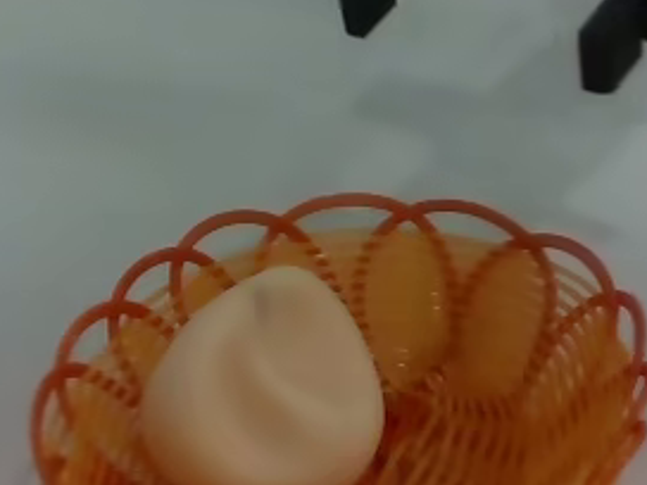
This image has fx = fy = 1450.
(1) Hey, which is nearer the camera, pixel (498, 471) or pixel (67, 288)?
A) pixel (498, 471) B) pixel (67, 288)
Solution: A
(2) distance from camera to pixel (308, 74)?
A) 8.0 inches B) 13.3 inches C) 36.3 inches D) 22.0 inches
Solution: D
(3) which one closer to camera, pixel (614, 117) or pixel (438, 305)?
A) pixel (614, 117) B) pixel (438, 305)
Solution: B
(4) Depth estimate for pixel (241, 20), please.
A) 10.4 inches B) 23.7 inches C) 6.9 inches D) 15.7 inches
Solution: B
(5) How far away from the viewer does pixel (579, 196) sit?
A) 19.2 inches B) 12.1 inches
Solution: A
